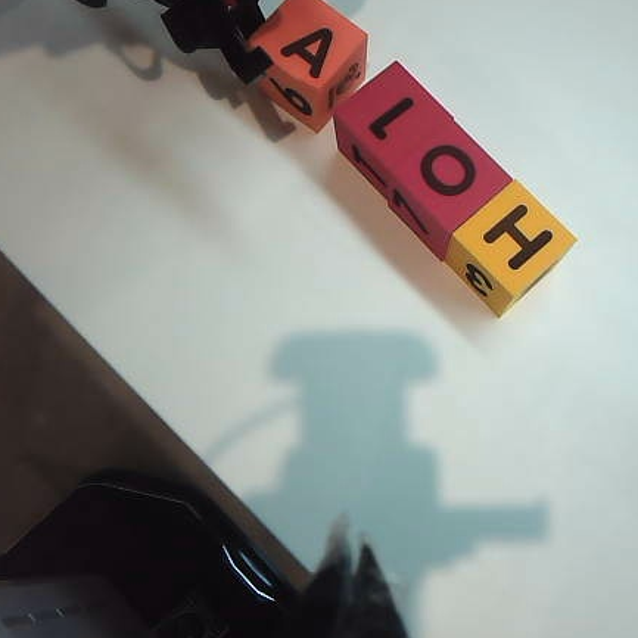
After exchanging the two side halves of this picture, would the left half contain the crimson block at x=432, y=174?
yes
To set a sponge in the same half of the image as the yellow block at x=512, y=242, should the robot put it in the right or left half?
right
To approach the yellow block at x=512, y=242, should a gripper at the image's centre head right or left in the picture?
right
